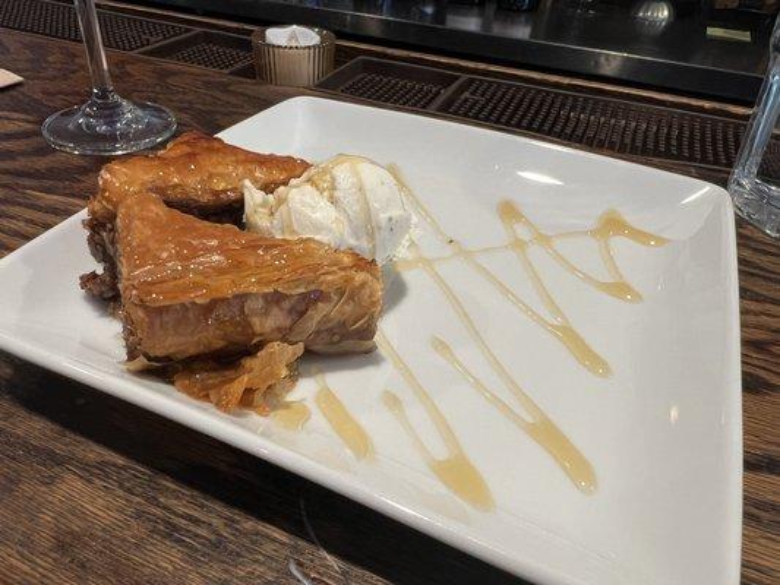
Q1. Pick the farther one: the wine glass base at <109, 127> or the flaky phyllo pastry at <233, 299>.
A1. wine glass base

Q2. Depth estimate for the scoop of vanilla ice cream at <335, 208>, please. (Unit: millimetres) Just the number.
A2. 434

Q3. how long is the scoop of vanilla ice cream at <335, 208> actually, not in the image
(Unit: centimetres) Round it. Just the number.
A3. 7

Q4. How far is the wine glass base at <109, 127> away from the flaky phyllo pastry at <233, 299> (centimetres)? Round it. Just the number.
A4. 23

